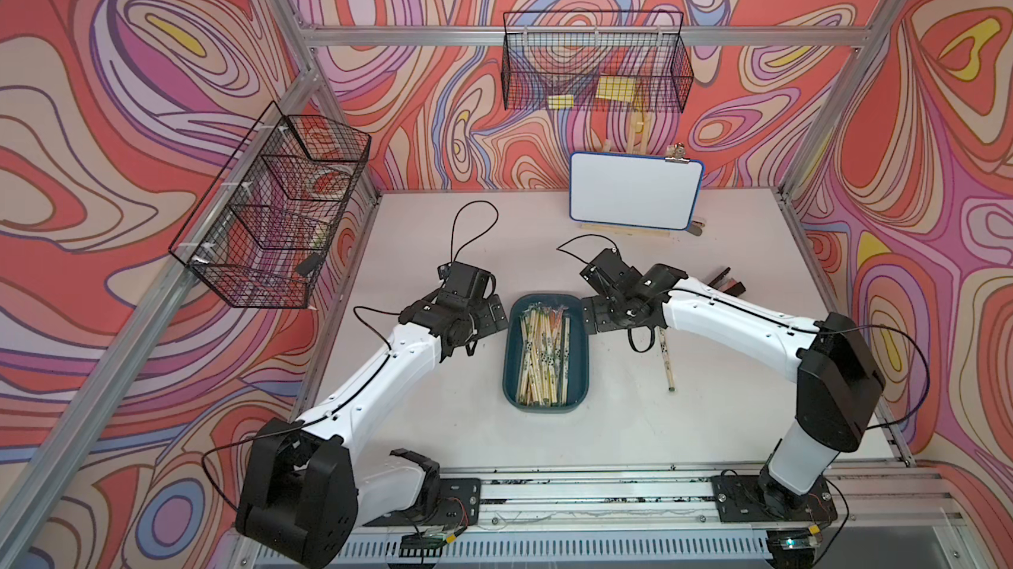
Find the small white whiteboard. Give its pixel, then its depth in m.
(643, 190), 0.999 m
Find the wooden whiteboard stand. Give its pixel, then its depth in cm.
(637, 134), 93.6 cm
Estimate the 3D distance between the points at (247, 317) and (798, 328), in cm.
88.5
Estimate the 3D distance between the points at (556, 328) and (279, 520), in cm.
59.2
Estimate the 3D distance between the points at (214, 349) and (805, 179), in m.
1.368
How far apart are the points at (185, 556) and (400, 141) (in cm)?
88.4
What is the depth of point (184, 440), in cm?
64.6
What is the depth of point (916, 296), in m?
0.811
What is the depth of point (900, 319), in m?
0.852
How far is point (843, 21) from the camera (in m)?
0.908
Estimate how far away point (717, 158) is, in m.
1.178
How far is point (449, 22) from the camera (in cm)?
91.2
